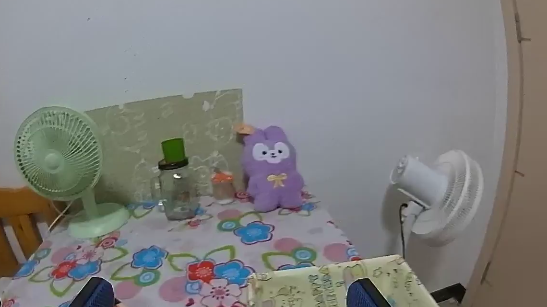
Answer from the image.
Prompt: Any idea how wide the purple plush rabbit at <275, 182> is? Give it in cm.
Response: 12.0

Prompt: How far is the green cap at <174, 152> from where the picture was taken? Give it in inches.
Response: 25.8

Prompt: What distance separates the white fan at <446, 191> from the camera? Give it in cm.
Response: 64.6

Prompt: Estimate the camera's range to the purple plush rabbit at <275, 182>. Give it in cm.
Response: 68.6

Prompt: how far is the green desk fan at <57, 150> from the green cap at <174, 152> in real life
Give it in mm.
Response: 262

